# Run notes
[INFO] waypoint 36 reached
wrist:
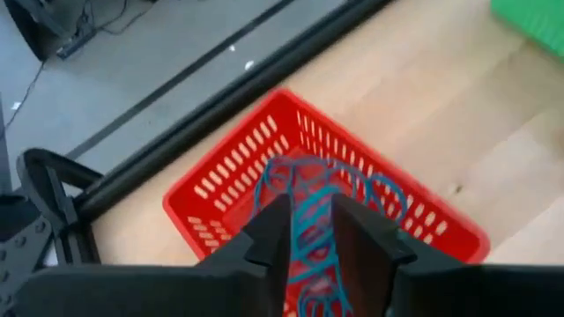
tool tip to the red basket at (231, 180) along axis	97 mm
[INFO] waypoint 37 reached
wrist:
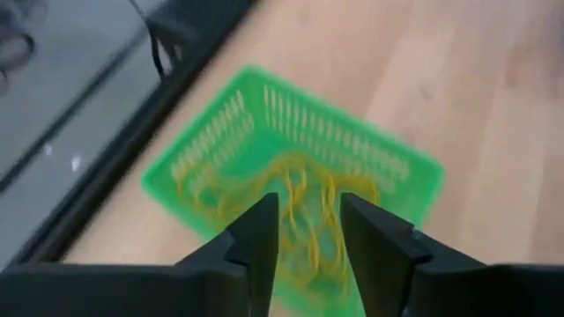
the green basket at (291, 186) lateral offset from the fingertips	5 mm left
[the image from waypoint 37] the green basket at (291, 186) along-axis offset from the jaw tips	105 mm
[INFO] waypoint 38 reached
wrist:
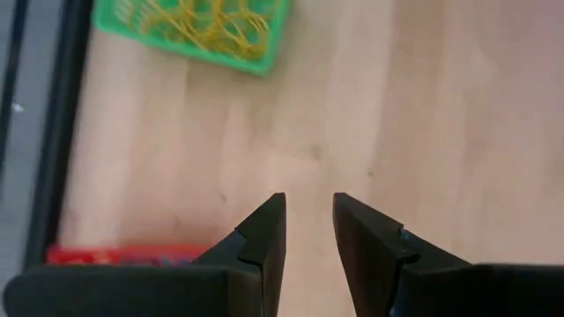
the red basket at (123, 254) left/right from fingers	139 mm left
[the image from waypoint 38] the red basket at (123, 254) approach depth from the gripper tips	90 mm
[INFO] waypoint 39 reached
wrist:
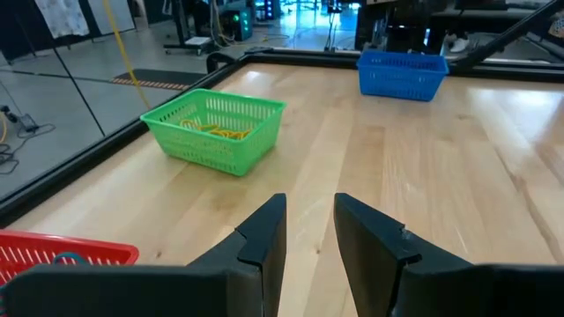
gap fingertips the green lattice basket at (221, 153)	224 mm
